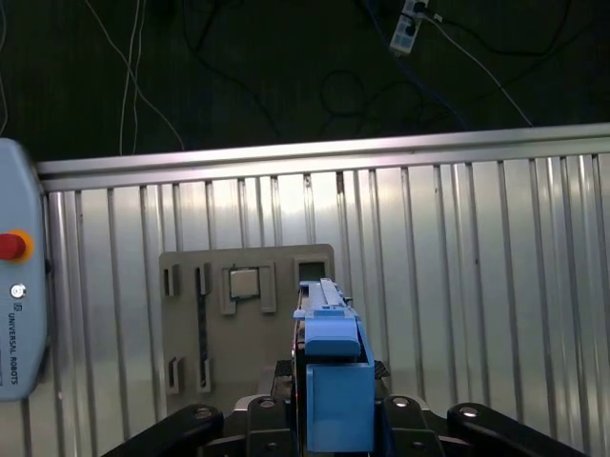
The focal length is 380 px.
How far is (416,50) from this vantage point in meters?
1.31

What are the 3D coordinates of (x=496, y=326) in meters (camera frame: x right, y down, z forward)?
(0.239, 0.115, 0.463)

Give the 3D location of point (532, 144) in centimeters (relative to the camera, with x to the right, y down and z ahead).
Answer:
(28.7, -11.1, 46.7)

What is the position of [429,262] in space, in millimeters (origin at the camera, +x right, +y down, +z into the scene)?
(155, 36, 464)

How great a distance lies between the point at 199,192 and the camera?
0.46 metres

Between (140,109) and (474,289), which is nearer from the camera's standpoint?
(474,289)

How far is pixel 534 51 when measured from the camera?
1327 mm

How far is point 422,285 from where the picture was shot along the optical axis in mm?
463

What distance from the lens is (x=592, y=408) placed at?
1.517ft

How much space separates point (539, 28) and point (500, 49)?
0.539 feet

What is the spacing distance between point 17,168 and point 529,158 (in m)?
0.61

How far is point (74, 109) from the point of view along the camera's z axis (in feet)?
4.26

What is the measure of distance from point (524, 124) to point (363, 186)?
1164mm

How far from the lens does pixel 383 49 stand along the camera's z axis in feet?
4.28

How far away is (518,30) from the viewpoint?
132.5cm

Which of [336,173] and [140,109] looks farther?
[140,109]

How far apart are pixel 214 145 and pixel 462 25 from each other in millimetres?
965

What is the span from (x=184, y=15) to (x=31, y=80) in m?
0.58

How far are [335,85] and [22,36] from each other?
110.5cm

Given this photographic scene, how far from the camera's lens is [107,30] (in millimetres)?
1302

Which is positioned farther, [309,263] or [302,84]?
[302,84]
